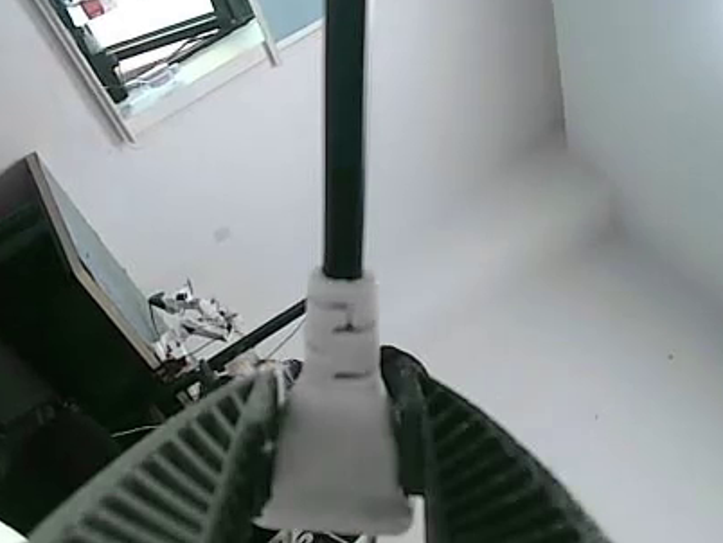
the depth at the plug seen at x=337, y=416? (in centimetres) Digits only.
12.1
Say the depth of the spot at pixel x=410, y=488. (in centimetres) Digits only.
12.0
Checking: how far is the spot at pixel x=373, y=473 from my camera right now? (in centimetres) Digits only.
12.1
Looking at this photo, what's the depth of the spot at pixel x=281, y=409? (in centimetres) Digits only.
12.0
